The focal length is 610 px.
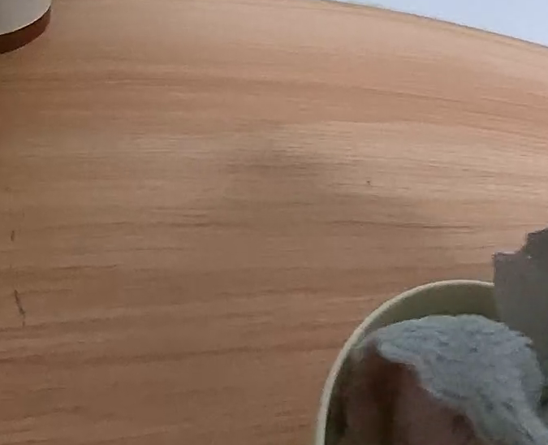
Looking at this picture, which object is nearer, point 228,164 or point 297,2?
point 228,164

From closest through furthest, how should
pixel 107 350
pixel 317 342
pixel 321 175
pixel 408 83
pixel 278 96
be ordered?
pixel 107 350 → pixel 317 342 → pixel 321 175 → pixel 278 96 → pixel 408 83

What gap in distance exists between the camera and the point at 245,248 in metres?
0.245

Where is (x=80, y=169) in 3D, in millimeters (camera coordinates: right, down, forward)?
(-82, -24, 249)

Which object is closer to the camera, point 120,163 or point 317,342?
point 317,342

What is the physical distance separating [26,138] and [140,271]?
8.6cm

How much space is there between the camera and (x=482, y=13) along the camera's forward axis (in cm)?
41.7

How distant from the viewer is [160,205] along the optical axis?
24.7 centimetres

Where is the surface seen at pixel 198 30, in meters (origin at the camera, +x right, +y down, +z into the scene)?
(-0.043, -0.109, 0.330)

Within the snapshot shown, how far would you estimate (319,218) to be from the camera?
0.265 meters

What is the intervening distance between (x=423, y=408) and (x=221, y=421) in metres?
0.088

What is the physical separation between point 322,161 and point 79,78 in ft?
0.414

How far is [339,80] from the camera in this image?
33.3 cm

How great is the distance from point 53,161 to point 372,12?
9.59 inches

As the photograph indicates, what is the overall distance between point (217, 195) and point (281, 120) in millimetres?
62

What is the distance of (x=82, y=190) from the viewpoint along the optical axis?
9.54 inches

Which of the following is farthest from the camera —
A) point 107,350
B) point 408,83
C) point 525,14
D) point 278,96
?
point 525,14

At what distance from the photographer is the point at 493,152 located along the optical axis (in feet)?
1.089

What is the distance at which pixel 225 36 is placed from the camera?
13.08 inches

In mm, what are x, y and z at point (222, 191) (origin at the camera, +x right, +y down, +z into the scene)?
(-22, -14, 260)

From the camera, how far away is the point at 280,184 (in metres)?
0.271

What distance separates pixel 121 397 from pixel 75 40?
0.197m

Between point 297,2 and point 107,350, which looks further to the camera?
point 297,2
